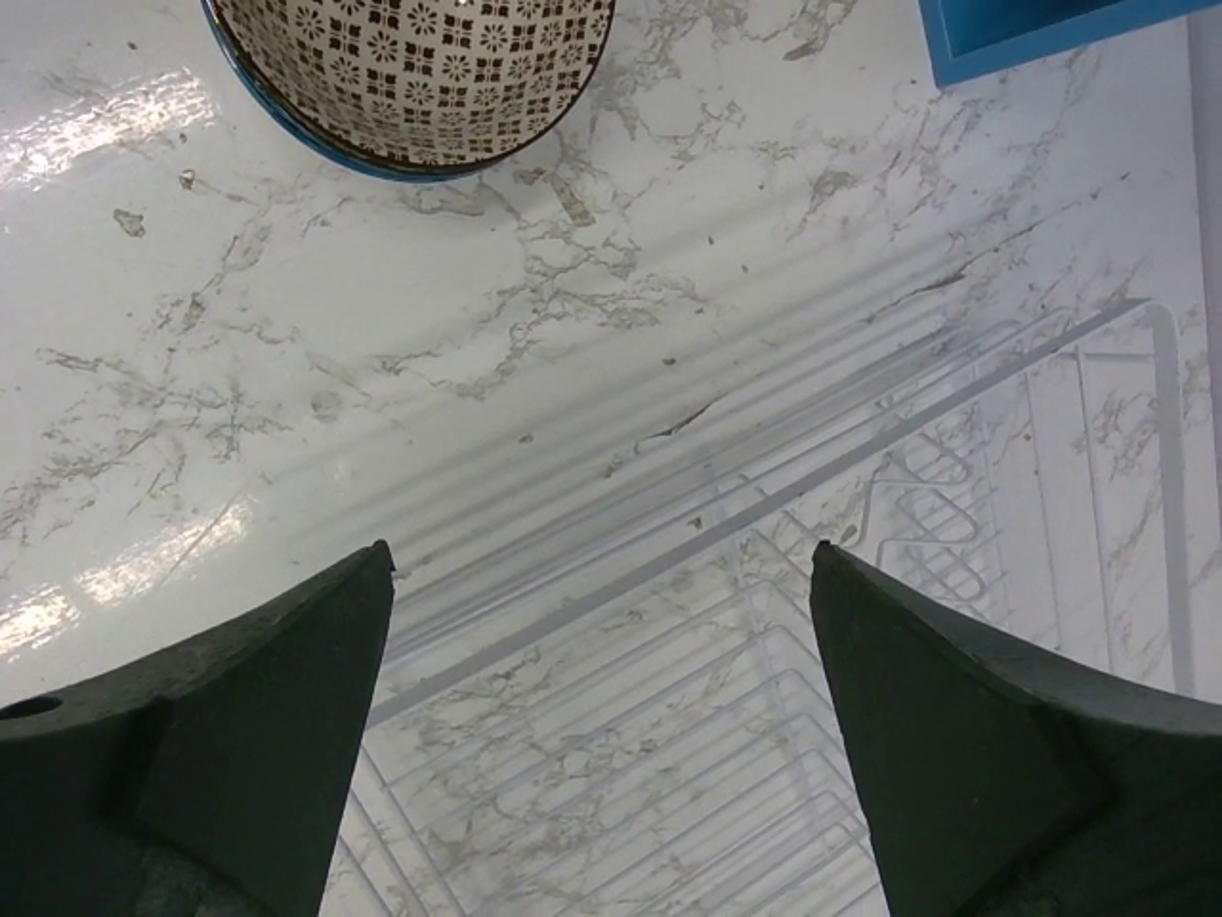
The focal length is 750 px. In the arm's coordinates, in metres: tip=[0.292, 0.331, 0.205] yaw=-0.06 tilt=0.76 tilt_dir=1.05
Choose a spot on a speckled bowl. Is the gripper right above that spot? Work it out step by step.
Speckled bowl: at (409, 90)
Where the gripper would land: (427, 426)
Gap right in the image ≈ -0.008 m
Gap up in the image ≈ 0.123 m
Image right, in the arm's axes = (cos(yaw), sin(yaw)) = (cos(-0.06), sin(-0.06)) = (0.998, -0.060)
Image up, in the arm's axes = (-sin(yaw), cos(yaw)) = (0.060, 0.998)
Move = gap right · image right + gap up · image up = -0.008 · (0.998, -0.060) + 0.123 · (0.060, 0.998) = (-0.001, 0.123) m
Goal = tip + move = (0.292, 0.331) + (-0.001, 0.123) = (0.291, 0.454) m
Distance to move = √((-0.001)² + 0.123²) = 0.123 m
Lined up (within 0.02 m)? 0.123 ≥ 0.02, so no
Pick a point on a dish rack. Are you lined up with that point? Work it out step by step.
Dish rack: at (604, 736)
Where the gripper would land: (427, 426)
Gap right in the image ≈ 0.083 m
Gap up in the image ≈ -0.170 m
Image right, in the arm's axes = (cos(yaw), sin(yaw)) = (cos(-0.06), sin(-0.06)) = (0.998, -0.060)
Image up, in the arm's axes = (-sin(yaw), cos(yaw)) = (0.060, 0.998)
Move = gap right · image right + gap up · image up = 0.083 · (0.998, -0.060) + (-0.170) · (0.060, 0.998) = (0.073, -0.175) m
Goal = tip + move = (0.292, 0.331) + (0.073, -0.175) = (0.365, 0.156) m
Distance to move = √(0.073² + (-0.175)²) = 0.190 m
Lined up (within 0.02 m)? 0.190 ≥ 0.02, so no
